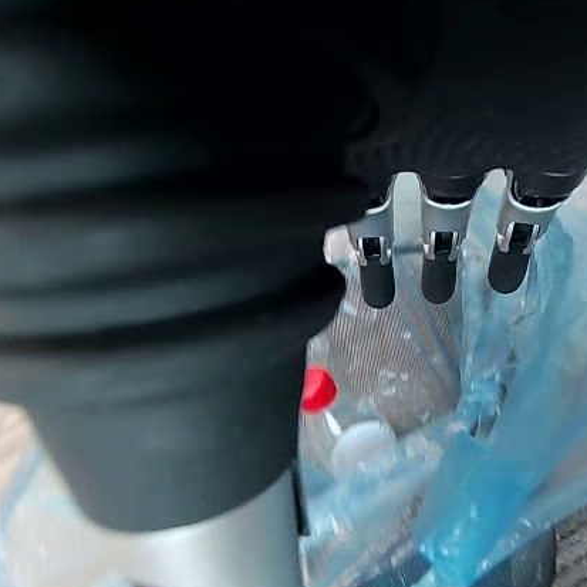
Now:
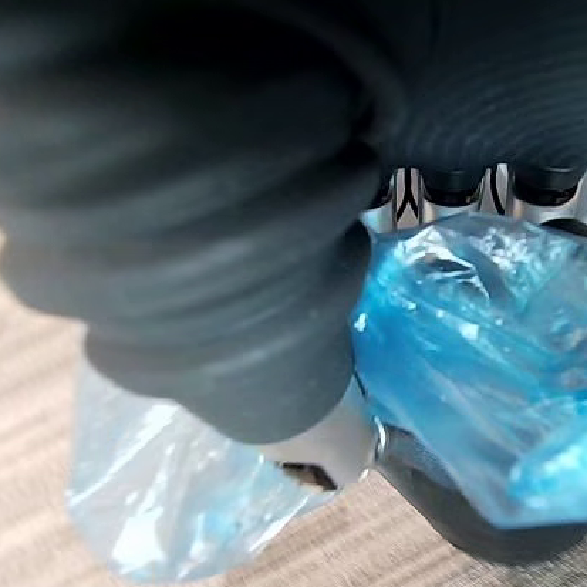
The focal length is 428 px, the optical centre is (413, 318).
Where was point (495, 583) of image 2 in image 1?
out of view
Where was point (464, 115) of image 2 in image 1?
on the gripper
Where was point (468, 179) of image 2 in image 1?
on the gripper
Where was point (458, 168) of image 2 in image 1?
on the gripper
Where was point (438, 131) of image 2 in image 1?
on the gripper
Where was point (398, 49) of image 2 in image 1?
on the gripper
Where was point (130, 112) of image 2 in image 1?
on the gripper
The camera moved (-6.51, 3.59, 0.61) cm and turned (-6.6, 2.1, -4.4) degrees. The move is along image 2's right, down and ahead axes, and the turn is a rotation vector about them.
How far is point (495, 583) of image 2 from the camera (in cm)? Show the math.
In image 1: out of view, so can't triangulate
Depth ≈ 33.3 cm
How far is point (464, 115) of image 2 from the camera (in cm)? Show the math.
In image 1: it moves with the camera, so can't triangulate
Depth ≈ 6.5 cm
